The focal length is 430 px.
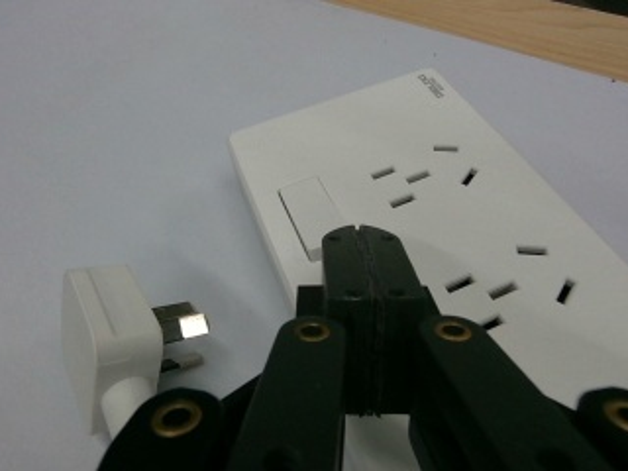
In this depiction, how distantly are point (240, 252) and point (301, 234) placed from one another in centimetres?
3.8

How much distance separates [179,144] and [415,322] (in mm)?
150

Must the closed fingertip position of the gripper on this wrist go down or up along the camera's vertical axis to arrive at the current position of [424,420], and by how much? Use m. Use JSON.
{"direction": "down", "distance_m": 0.024}

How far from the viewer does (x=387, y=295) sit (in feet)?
0.25

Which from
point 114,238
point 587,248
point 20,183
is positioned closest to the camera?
point 587,248

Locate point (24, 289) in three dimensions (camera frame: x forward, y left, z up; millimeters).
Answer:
(155, 104, -19)

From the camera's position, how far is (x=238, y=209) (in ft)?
0.55

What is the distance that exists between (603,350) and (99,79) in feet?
0.81

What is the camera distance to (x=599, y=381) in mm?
95

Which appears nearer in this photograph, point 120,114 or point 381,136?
point 381,136

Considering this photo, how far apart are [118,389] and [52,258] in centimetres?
8.5

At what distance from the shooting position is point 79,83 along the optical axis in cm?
22.5

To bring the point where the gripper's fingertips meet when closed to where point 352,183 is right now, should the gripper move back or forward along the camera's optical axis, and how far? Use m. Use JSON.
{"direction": "forward", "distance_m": 0.023}

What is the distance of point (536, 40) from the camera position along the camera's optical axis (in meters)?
0.24

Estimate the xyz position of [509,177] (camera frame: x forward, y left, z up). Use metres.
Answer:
(0.130, -0.060, 0.018)

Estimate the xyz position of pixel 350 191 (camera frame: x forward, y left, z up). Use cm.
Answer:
(13.3, -1.1, 1.4)

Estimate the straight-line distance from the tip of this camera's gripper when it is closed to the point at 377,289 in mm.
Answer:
34

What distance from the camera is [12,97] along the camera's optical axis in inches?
8.80

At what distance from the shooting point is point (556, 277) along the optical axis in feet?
0.36

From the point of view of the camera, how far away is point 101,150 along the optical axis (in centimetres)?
19.4

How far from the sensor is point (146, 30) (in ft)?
0.81

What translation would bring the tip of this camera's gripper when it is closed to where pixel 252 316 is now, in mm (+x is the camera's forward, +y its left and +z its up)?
(28, 31, -20)

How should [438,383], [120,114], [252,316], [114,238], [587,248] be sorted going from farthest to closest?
1. [120,114]
2. [114,238]
3. [252,316]
4. [587,248]
5. [438,383]

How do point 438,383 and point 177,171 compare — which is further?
point 177,171

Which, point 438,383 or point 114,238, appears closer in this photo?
point 438,383
